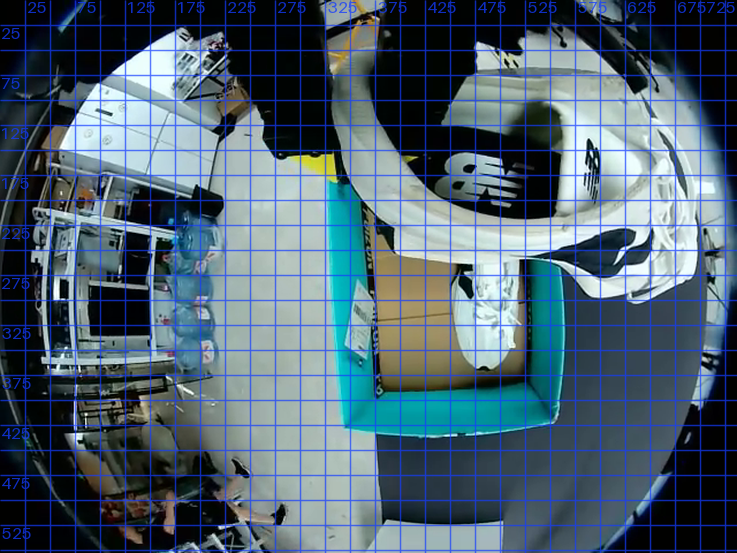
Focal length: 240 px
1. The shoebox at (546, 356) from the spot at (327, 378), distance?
1.30 meters.
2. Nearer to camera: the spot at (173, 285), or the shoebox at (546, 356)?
The shoebox at (546, 356).
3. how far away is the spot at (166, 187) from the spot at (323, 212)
1.79 meters.
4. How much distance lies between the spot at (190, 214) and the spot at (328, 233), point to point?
2.13 meters.
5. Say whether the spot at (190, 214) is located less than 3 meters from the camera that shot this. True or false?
True.
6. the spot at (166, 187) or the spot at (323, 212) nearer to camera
The spot at (323, 212).
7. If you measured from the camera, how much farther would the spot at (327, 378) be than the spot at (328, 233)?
1.01 meters.
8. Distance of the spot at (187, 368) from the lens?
1.66 meters.
